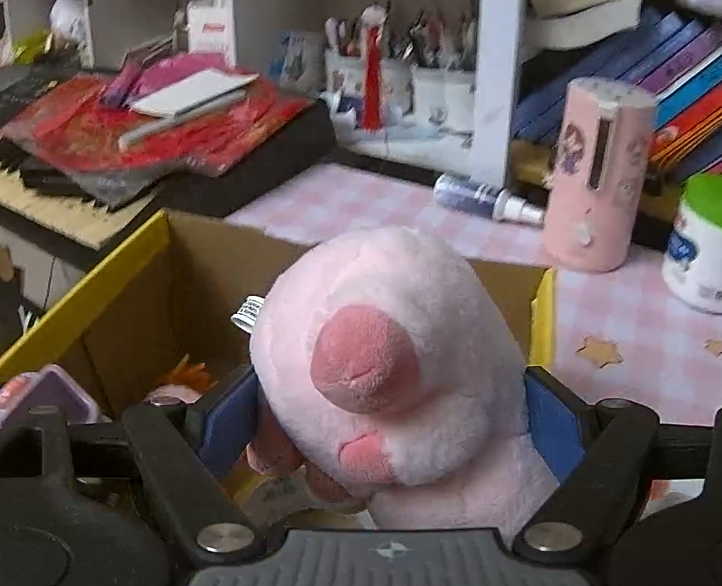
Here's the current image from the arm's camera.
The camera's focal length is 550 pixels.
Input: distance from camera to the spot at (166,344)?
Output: Depth: 35.1 cm.
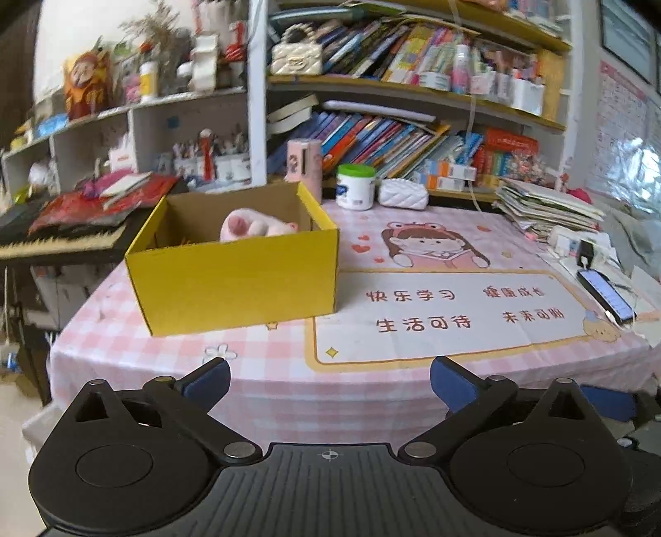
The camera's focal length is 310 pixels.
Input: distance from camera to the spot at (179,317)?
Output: Depth: 33.1 cm.
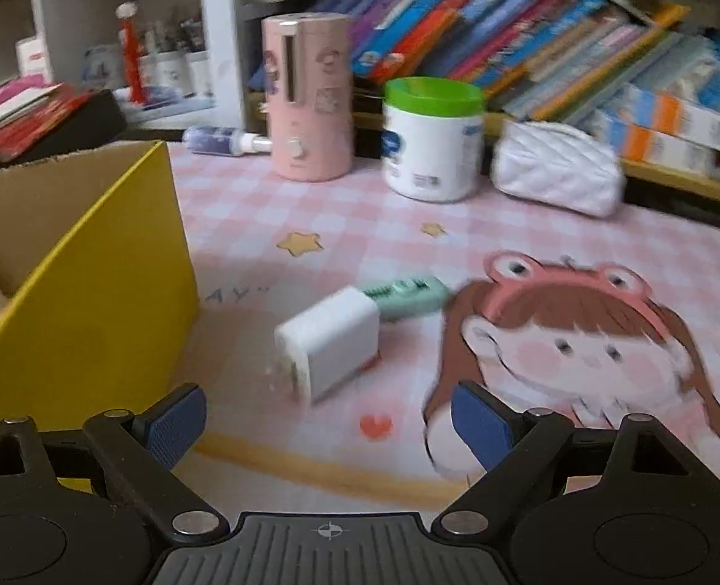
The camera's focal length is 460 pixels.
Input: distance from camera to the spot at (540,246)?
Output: Depth: 36.3 cm.
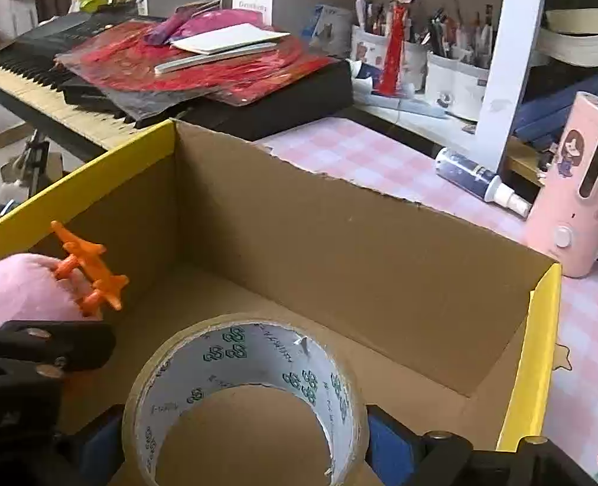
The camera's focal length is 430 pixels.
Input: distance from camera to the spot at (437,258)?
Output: Depth: 21.9 cm.
